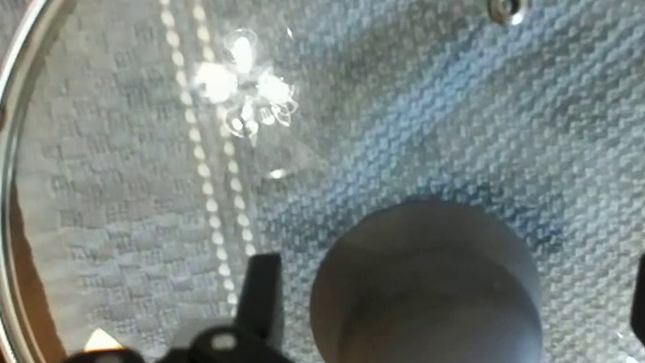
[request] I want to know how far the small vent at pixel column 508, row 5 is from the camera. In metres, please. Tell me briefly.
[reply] 0.172 metres or so.
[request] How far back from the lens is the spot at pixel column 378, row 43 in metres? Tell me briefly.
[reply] Approximately 0.183 metres.
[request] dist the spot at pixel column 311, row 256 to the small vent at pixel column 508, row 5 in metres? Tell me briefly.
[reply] About 0.091 metres apart.
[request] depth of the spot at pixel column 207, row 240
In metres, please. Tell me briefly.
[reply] About 0.199 metres.
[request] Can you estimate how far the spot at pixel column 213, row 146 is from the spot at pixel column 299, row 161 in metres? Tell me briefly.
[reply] Looks like 0.025 metres.
